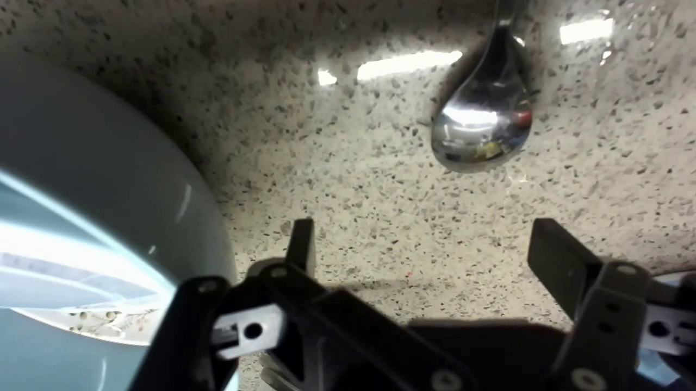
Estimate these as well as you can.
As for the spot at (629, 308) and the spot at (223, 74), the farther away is the spot at (223, 74).
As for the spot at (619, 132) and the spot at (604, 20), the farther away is the spot at (619, 132).
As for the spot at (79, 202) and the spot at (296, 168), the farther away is the spot at (296, 168).
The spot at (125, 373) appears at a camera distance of 23.3 cm.
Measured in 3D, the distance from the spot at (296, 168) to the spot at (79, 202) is 11.5 cm.
